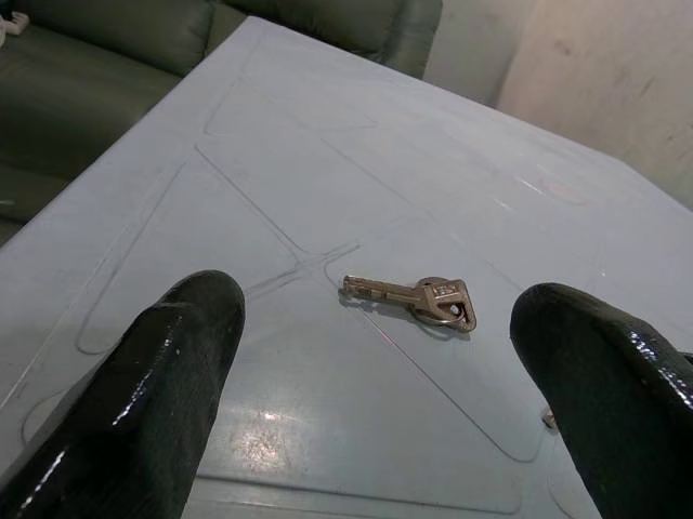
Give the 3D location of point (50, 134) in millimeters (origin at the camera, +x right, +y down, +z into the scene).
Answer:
(-606, -243, 863)

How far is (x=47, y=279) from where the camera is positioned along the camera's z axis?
0.132m

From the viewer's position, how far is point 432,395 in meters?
0.155

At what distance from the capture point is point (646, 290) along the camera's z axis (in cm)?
31.6

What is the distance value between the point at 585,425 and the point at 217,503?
3.13 inches

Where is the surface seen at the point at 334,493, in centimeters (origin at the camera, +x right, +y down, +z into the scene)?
(-0.5, 6.1, 11.2)

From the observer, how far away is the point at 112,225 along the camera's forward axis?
16.4 centimetres

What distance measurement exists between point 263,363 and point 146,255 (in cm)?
6.1

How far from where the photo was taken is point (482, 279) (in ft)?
0.777

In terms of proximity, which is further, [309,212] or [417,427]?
[309,212]

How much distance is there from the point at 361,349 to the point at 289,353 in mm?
28

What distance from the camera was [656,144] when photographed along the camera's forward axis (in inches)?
37.70

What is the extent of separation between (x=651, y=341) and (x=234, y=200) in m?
0.181

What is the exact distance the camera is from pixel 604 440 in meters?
0.073

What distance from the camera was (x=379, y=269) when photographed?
208 millimetres

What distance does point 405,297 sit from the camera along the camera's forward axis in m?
0.186

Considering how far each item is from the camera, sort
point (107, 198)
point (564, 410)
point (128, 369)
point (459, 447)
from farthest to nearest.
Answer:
1. point (107, 198)
2. point (459, 447)
3. point (564, 410)
4. point (128, 369)

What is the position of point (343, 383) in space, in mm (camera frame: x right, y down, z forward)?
(-3, 42, 145)

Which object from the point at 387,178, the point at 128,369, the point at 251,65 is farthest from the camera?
the point at 251,65

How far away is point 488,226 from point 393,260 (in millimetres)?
117

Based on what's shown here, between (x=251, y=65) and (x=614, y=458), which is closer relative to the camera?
(x=614, y=458)

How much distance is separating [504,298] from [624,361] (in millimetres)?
164

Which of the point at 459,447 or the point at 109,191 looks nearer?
the point at 459,447
